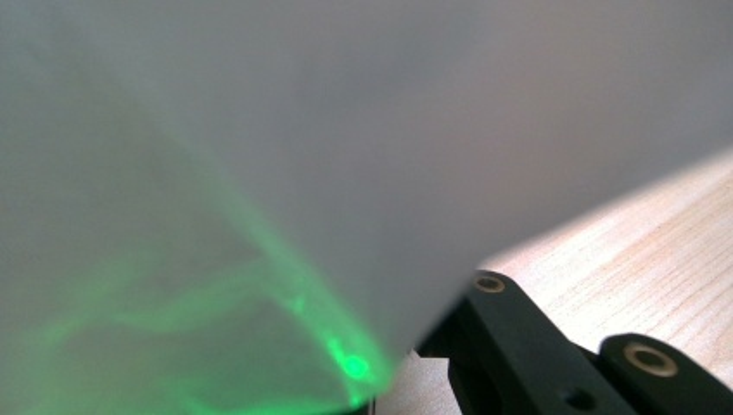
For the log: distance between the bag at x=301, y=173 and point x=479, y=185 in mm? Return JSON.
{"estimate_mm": 79}

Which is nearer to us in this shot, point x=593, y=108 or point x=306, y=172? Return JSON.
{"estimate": "point x=306, y=172"}

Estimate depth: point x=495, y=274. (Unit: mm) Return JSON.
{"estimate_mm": 83}

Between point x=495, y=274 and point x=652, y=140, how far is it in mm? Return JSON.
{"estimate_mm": 162}

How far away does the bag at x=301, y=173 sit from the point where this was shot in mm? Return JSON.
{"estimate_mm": 160}

